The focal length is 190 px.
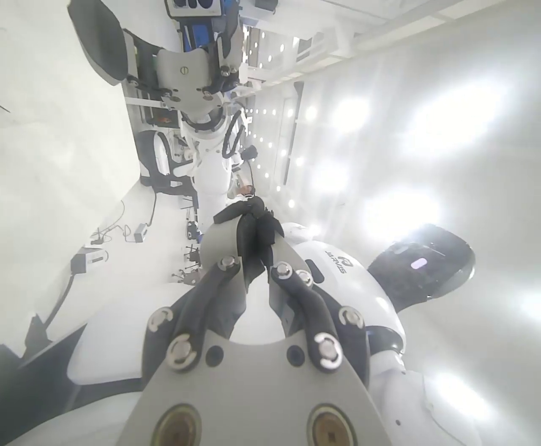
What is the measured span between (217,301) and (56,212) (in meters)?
0.423

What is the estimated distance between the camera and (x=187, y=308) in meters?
0.073

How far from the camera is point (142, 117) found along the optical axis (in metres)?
2.521

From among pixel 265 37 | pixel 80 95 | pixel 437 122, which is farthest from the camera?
pixel 265 37

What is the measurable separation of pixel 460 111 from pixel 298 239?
14.909ft

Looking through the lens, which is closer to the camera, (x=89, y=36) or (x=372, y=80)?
(x=89, y=36)

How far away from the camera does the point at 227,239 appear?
11.2cm

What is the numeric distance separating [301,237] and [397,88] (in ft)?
16.639

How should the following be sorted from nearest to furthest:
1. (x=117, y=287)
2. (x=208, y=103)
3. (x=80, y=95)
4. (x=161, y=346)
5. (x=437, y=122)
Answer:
(x=161, y=346), (x=208, y=103), (x=80, y=95), (x=117, y=287), (x=437, y=122)

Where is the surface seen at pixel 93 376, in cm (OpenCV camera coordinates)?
(-26.3, 24.5, 29.8)

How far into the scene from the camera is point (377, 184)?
428.4cm

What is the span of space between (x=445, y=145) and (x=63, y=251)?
4904 millimetres

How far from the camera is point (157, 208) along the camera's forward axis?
10.094 feet

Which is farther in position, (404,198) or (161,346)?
(404,198)

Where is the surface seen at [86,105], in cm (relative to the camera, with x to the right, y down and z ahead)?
(-38.9, -25.9, 42.3)

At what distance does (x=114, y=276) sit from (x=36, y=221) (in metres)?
1.879

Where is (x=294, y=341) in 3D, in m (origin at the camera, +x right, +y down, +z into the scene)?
(0.011, 0.040, 0.063)

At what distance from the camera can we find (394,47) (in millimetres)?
3929

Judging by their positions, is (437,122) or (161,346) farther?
(437,122)

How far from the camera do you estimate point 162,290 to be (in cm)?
42.0

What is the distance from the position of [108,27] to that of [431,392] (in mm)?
582

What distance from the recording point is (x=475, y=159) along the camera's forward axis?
3.050 meters

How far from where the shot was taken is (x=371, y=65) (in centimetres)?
430.3
